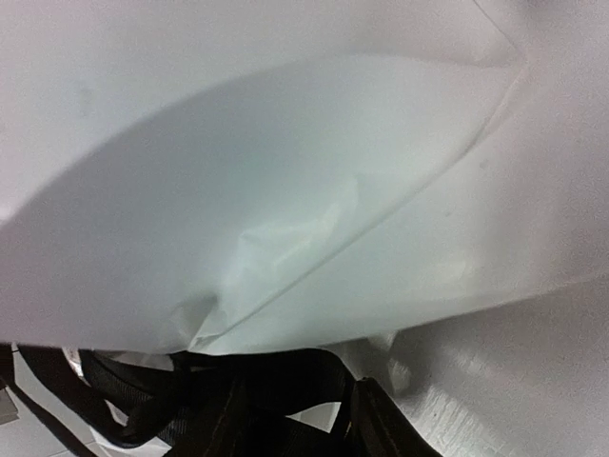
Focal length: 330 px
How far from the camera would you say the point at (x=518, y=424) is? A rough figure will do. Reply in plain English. From the viewpoint of this photo, the point at (x=518, y=424) is 7 cm away.
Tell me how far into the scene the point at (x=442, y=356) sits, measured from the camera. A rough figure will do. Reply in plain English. The distance from the camera to the point at (x=442, y=356) is 9 cm.
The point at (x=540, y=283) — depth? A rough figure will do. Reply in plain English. As far as I can tell, the point at (x=540, y=283) is 7 cm from the camera.
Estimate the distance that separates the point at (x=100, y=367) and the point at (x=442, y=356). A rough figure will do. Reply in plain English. Measured point to point, the point at (x=100, y=367) and the point at (x=442, y=356) are 12 cm apart.
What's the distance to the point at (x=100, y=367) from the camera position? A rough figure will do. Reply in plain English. From where the picture was taken, the point at (x=100, y=367) is about 10 cm away.
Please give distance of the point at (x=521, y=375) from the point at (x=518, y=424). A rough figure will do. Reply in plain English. The distance separating the point at (x=521, y=375) and the point at (x=518, y=424) is roughly 2 cm.
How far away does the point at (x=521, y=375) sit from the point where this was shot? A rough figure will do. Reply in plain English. The camera is separated from the point at (x=521, y=375) by 7 cm.
